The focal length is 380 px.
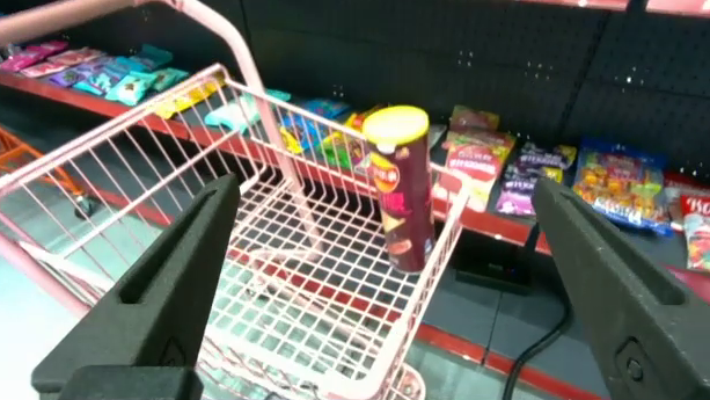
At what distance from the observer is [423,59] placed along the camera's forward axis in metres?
0.902

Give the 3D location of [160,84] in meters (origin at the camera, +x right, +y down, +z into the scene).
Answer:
(-0.595, -0.355, 1.166)

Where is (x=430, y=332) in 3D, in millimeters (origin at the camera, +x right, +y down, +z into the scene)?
(206, 357, 989)

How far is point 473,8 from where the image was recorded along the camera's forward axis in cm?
78.5

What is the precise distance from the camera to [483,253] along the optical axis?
1.081 meters

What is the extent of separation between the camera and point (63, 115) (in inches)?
75.20

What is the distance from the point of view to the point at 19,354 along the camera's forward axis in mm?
1155

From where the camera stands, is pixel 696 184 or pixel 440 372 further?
pixel 440 372

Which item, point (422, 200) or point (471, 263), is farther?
point (471, 263)

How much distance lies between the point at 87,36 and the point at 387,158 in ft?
5.181

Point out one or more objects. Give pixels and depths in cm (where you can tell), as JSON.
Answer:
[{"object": "maroon can", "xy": [404, 181], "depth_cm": 40.4}, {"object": "cart", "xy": [239, 55]}]

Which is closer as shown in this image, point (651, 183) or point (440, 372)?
point (651, 183)

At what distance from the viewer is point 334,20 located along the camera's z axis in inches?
37.13

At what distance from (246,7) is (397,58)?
45.6 cm

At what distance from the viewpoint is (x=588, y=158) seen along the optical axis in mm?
777

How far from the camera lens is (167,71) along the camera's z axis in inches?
47.41

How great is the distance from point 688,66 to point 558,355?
2.245 ft

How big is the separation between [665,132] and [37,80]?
70.69 inches
